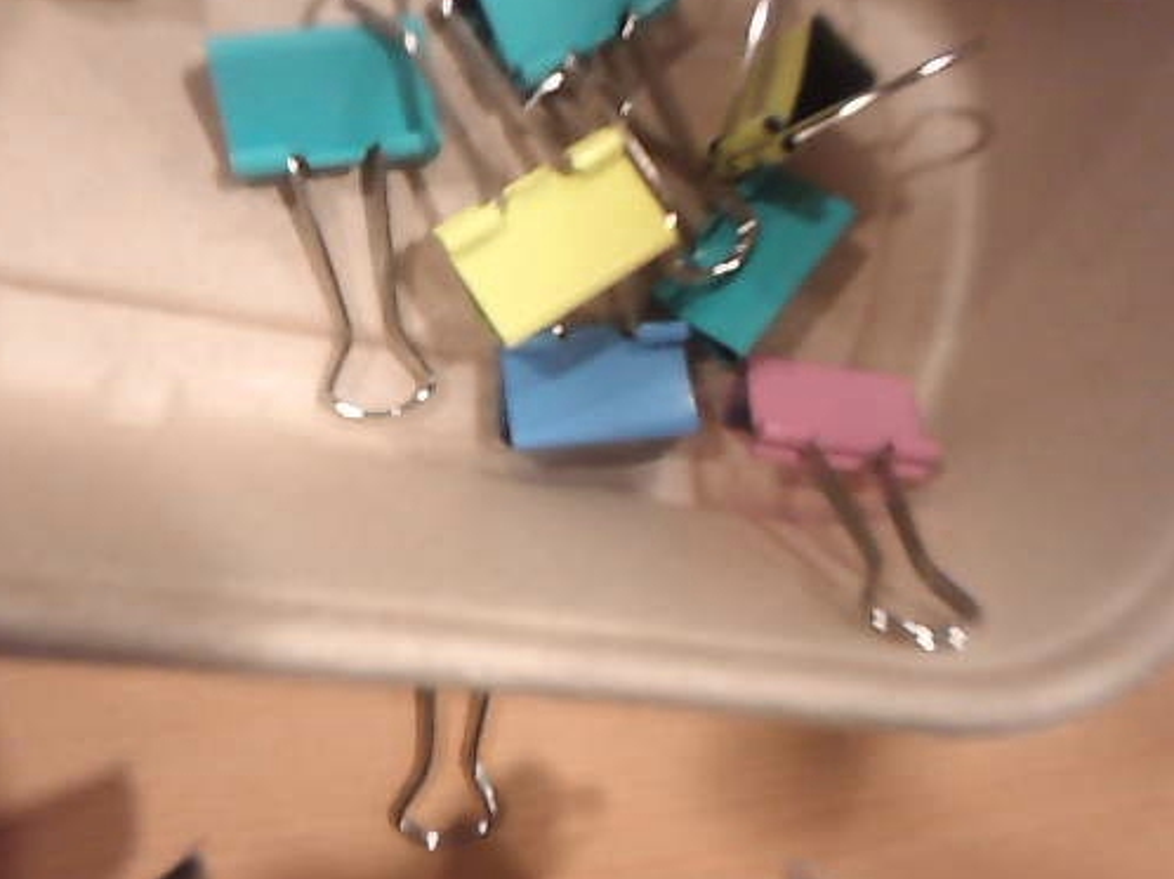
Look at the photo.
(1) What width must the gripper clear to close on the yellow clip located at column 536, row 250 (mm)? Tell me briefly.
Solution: Something like 16 mm.
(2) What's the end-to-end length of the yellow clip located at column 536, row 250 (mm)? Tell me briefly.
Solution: That's around 25 mm.
